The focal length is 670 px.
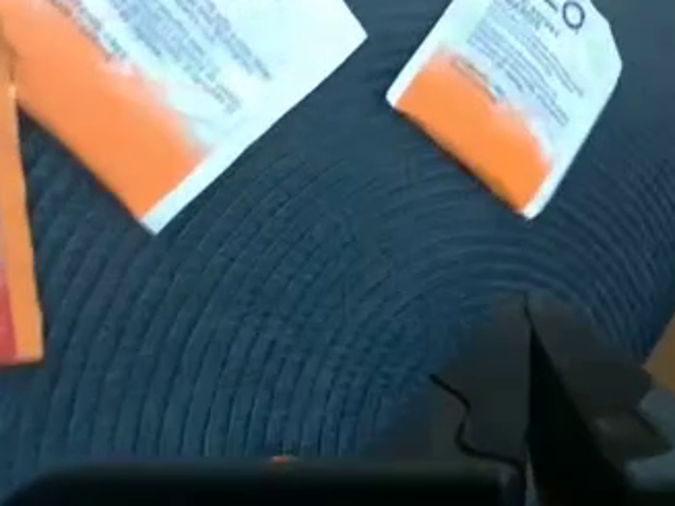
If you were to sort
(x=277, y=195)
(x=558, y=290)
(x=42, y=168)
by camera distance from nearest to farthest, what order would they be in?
(x=42, y=168), (x=277, y=195), (x=558, y=290)

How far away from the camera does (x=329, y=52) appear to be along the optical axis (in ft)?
0.624

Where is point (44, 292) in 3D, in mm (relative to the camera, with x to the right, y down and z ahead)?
(-65, 9, 167)

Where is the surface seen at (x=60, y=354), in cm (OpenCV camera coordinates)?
(-6.2, 2.3, 16.8)

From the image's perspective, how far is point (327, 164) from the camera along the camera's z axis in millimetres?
193

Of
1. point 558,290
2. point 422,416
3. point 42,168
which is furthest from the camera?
point 558,290

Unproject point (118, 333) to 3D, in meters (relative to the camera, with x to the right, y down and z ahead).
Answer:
(-0.051, 0.019, 0.172)

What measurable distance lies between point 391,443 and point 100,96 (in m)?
0.132

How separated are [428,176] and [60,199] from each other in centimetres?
9.9

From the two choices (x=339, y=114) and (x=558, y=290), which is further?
(x=558, y=290)

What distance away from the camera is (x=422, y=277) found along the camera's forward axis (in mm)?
203

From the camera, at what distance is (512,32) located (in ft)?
0.685

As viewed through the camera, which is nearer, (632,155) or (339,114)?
(339,114)

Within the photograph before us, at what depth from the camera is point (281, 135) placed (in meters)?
0.188

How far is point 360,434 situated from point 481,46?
0.405 feet

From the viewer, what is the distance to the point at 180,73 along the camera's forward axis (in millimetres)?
174

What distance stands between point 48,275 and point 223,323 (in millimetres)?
41

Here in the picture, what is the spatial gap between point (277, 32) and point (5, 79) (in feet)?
0.212

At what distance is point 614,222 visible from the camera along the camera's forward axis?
234 mm

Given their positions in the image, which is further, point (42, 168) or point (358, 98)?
point (358, 98)

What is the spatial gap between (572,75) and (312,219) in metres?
0.105

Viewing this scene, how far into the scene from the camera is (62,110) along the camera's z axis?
0.165 metres

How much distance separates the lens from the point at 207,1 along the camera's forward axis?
17.6 centimetres
